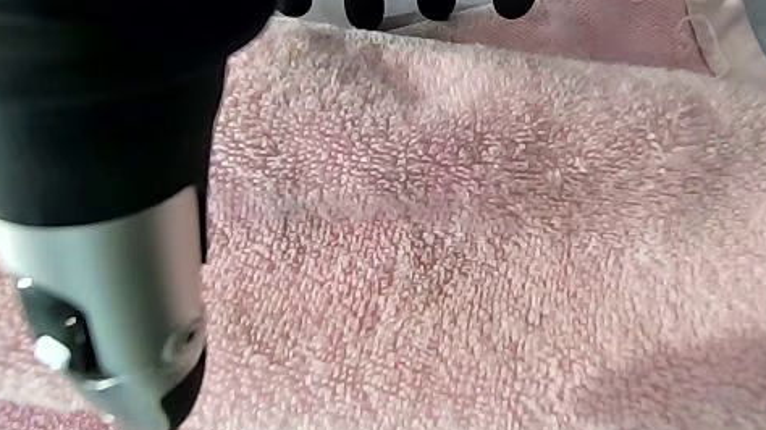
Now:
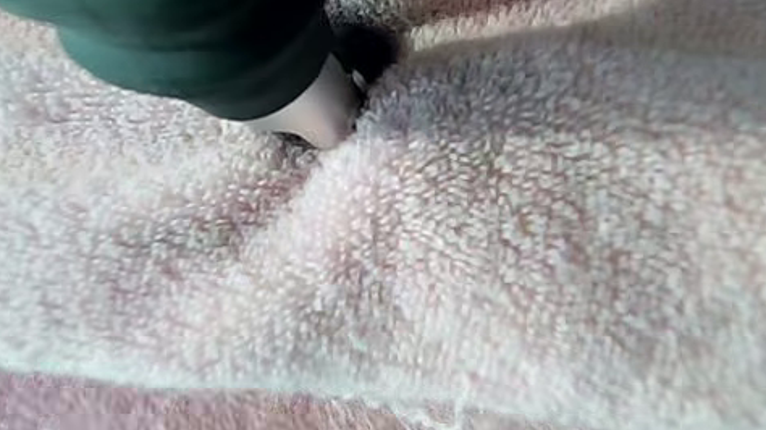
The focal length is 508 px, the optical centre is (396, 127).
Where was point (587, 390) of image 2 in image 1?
out of view
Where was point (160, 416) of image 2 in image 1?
out of view
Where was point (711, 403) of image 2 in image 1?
out of view
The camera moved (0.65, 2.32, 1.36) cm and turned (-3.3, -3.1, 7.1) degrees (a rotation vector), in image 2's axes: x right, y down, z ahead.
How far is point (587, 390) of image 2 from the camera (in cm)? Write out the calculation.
Same point in image 1: out of view, so can't triangulate
Estimated depth ~ 9.0 cm
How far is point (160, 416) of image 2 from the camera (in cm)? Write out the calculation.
Same point in image 1: out of view, so can't triangulate
Estimated depth ~ 9.9 cm
